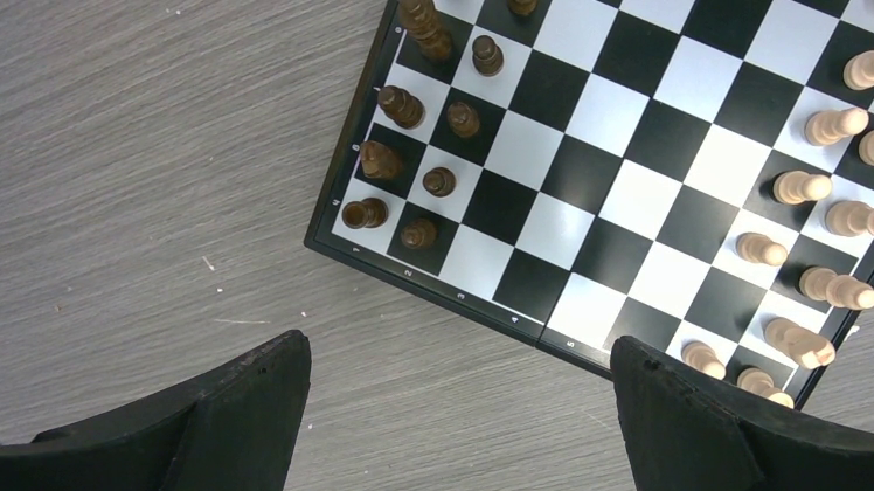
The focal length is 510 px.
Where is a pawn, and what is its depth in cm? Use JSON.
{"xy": [799, 186], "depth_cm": 22.9}
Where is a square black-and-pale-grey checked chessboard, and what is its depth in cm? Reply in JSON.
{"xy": [651, 98], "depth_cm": 24.7}
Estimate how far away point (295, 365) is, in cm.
13.6
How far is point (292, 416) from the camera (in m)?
0.135
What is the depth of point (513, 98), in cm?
25.5
